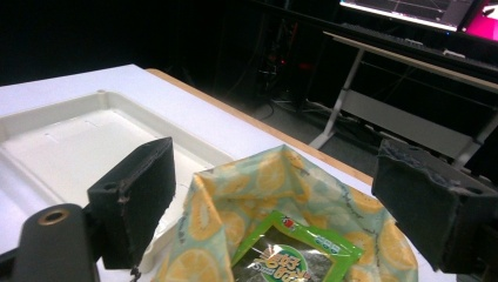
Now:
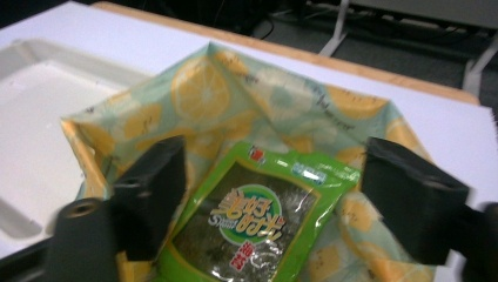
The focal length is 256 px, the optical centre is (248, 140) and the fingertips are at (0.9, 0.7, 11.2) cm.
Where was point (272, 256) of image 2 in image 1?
out of view
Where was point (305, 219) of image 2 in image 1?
[325, 277]
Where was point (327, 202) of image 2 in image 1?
[341, 268]
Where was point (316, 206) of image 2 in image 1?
[333, 269]
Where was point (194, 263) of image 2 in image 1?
out of view
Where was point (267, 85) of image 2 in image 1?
[314, 178]
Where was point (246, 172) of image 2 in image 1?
[280, 234]
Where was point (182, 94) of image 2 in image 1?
[263, 173]
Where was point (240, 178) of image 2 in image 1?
[275, 238]
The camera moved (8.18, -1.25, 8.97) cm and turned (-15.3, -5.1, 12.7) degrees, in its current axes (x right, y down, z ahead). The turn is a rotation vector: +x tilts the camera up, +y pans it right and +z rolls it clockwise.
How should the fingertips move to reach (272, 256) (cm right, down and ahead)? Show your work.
Match in image 1: out of view, so can't triangulate
Depth by eye ≈ 17.5 cm
Right of the camera = (x - centre x) · depth / focal length = (272 - 248) · 17.5 / 256 = 1.6 cm
Down from the camera = (y - centre y) · depth / focal length = (256 - 140) · 17.5 / 256 = 7.9 cm
From the fingertips = (right, down, depth) - fingertips = (1.6, 7.9, 17.5) - (0.9, 0.7, 11.2) = (0.7, 7.2, 6.3) cm
Between the fingers? no
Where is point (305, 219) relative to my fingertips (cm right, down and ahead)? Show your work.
Match in image 1: (325, 277)
Lens distortion: small
Corrected for the turn = (325, 277) rotated by (15.3, 5.1, -12.7) degrees = (362, 181)
Disparity in x = 362 - 305 = 57 px
Pixels from centre = 362 - 248 = 114 px
Depth = (focal length · move right - pixels from centre · move ahead) / disparity = (256 · 8.18 - 114 · 8.97) / 57 = (2094.08 - 1022.58) / 57 = 1071.5 / 57 = 18.8 cm
Right of the camera = (x - centre x) · depth / focal length = (305 - 248) · 18.8 / 256 = 4.2 cm
Down from the camera = (y - centre y) · depth / focal length = (219 - 140) · 18.8 / 256 = 5.8 cm
From the fingertips = (right, down, depth) - fingertips = (4.2, 5.8, 18.8) - (0.9, 0.7, 11.2) = (3.3, 5.1, 7.6) cm
Between the fingers? no
